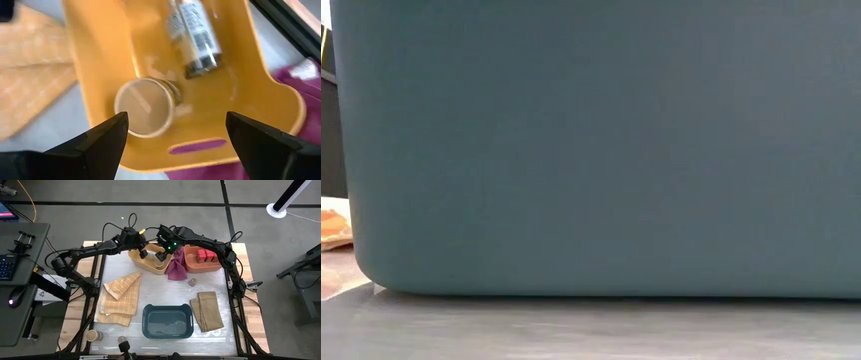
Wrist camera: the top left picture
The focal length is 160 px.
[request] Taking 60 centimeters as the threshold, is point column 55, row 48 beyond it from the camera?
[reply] no
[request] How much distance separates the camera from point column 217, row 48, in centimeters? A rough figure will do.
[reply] Estimated at 19 centimeters.
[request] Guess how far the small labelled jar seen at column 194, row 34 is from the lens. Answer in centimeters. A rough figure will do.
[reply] I'd say 19 centimeters.
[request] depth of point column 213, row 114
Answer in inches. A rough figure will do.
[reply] The camera is 9 inches from point column 213, row 114.
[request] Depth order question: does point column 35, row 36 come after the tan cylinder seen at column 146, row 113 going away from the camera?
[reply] yes
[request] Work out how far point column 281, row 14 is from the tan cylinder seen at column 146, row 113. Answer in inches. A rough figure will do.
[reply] That's roughly 9 inches.
